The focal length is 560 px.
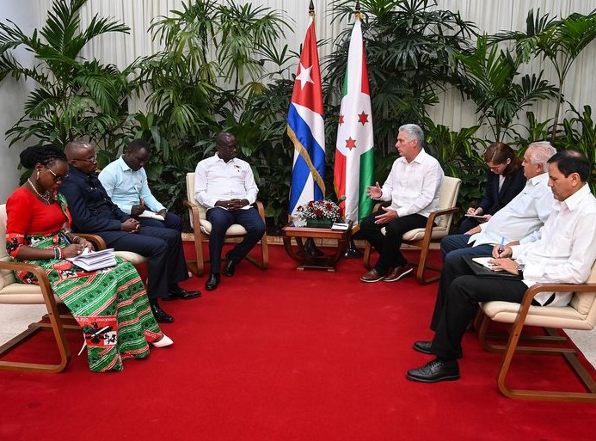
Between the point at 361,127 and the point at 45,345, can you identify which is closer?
the point at 45,345

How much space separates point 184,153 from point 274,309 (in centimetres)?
290

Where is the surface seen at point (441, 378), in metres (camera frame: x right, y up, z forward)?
(0.80, -0.88, 3.06)

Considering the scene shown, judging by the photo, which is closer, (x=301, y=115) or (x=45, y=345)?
(x=45, y=345)

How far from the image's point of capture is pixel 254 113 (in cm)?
632

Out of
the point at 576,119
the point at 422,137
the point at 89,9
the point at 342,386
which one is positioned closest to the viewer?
the point at 342,386

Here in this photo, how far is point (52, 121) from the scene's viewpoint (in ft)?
21.4

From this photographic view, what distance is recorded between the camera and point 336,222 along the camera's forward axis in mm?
5268

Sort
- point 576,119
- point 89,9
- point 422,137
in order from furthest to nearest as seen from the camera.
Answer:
1. point 89,9
2. point 576,119
3. point 422,137

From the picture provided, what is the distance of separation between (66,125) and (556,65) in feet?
17.3

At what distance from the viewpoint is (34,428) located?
2.60 meters

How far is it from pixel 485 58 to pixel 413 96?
809 millimetres

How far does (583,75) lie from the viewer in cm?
622

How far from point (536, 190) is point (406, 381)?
5.43 feet

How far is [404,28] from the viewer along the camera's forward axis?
19.7 ft

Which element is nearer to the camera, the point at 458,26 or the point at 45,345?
the point at 45,345

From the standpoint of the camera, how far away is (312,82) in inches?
229

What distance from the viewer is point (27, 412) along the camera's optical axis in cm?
274

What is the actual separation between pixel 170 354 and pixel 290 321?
916 mm

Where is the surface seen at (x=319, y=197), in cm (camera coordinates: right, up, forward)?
(23, 24, 588)

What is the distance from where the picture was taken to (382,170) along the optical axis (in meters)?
5.95

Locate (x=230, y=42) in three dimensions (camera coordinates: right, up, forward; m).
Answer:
(-0.73, 1.92, 6.06)

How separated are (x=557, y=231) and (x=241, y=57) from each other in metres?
4.20
